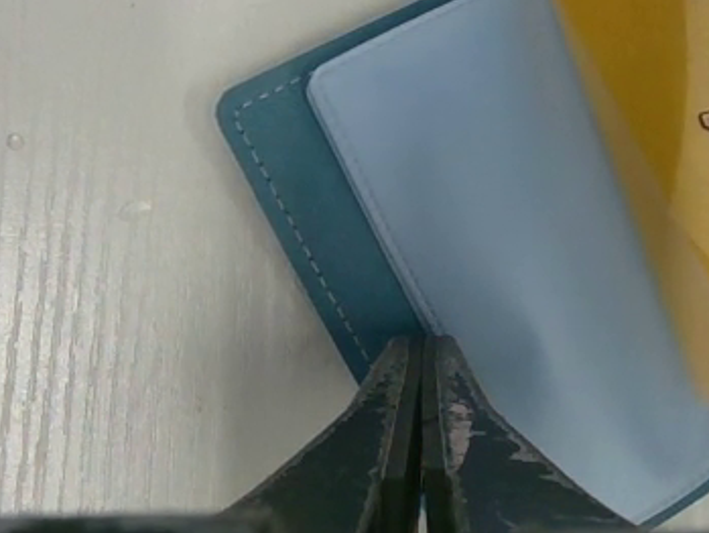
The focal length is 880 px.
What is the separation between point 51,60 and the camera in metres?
0.147

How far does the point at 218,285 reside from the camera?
151 mm

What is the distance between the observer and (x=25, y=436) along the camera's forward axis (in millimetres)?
148

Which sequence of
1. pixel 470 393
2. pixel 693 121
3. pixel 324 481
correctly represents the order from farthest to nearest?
pixel 693 121, pixel 470 393, pixel 324 481

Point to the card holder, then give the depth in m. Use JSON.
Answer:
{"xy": [271, 145], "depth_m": 0.151}

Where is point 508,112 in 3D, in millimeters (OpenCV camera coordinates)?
(27, -27, 152)

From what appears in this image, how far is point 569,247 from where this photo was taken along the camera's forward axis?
15.5 centimetres

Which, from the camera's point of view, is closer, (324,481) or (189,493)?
(324,481)

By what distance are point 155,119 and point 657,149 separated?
86 millimetres

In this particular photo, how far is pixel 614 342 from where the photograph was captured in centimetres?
15.7

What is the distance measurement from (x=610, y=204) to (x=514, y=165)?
0.019m

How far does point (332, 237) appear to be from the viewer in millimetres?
152

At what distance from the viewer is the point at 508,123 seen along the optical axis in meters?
0.152

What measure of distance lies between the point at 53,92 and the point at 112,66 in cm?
1.0

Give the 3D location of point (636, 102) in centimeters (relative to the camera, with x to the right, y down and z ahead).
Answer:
(5.0, -2.9, 15.0)

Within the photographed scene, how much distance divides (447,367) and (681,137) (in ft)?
0.202

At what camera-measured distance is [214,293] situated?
151mm

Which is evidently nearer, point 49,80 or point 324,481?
point 324,481
